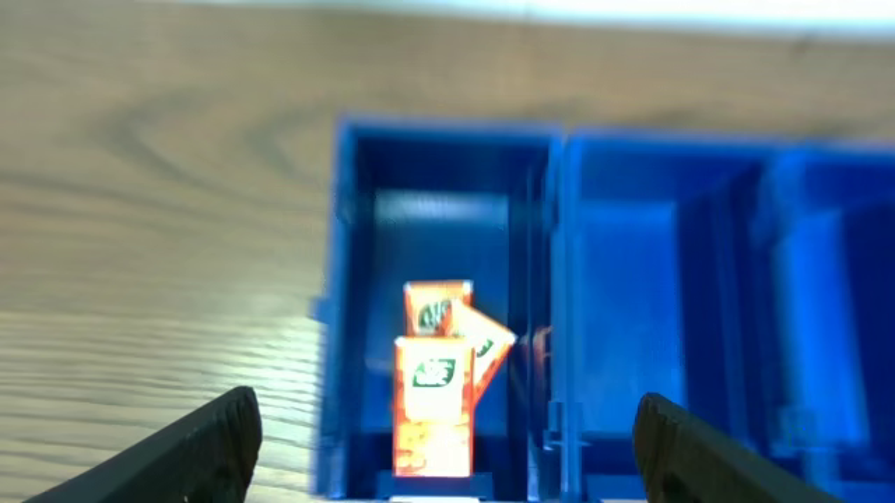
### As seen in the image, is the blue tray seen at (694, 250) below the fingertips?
No.

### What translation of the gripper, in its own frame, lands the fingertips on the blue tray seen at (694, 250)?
Move 13.3 cm right, 3.7 cm down and 16.4 cm forward.

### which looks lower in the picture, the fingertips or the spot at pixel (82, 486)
In the picture, the spot at pixel (82, 486) appears lower than the fingertips.

